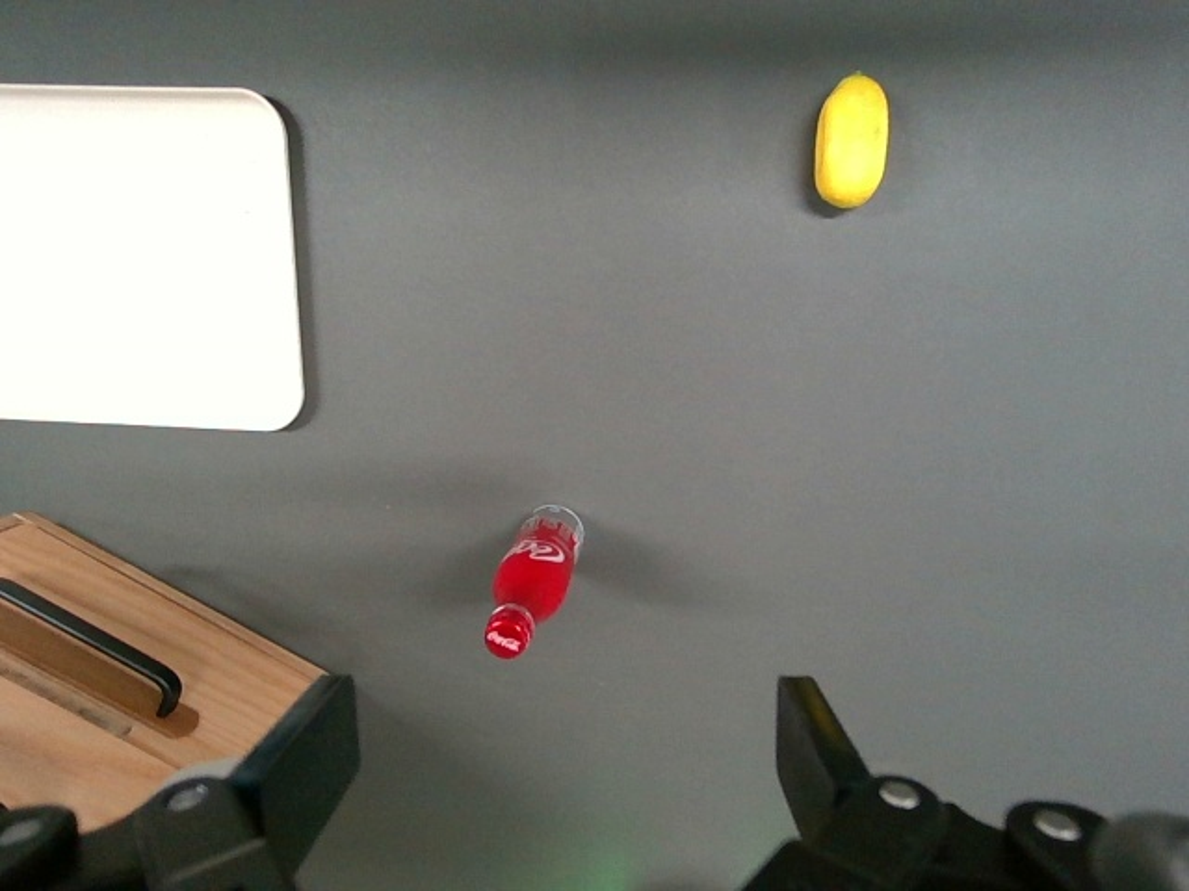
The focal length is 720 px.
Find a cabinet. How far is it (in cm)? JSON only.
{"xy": [203, 678], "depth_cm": 58.4}
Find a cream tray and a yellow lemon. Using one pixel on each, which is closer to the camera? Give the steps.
Cream tray: pixel (140, 260), depth ~ 58.7 cm
Yellow lemon: pixel (853, 140), depth ~ 48.7 cm
Comparison: 48.7 < 58.7
Closer: yellow lemon
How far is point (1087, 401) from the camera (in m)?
0.567
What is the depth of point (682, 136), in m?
0.540
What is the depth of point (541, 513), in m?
0.610
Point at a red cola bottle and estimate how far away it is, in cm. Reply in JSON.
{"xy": [530, 581], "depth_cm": 48.6}
